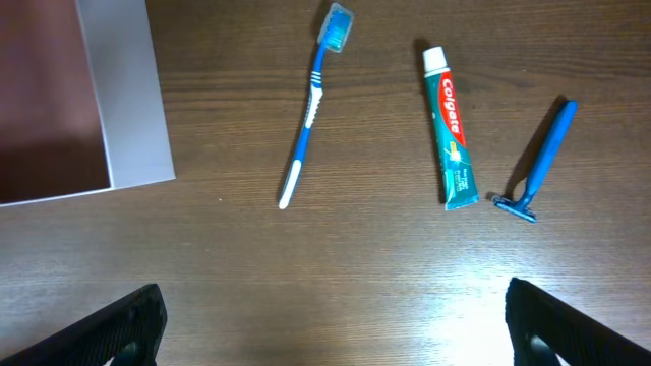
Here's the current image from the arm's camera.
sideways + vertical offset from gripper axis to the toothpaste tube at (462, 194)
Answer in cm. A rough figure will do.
The alignment correction needed for the toothpaste tube at (462, 194) in gripper coordinates is 13 cm to the right and 7 cm down.

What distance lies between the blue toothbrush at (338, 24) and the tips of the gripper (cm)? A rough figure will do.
The blue toothbrush at (338, 24) lies roughly 27 cm from the fingertips.

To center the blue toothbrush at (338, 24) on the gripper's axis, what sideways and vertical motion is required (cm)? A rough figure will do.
To center the blue toothbrush at (338, 24) on the tool axis, the gripper moves 1 cm to the right and 8 cm up.

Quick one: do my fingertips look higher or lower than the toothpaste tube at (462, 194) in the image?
The fingertips are lower in the image.

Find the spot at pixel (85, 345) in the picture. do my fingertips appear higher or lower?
The fingertips are higher in the picture.

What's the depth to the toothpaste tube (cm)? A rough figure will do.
The depth at the toothpaste tube is 31 cm.

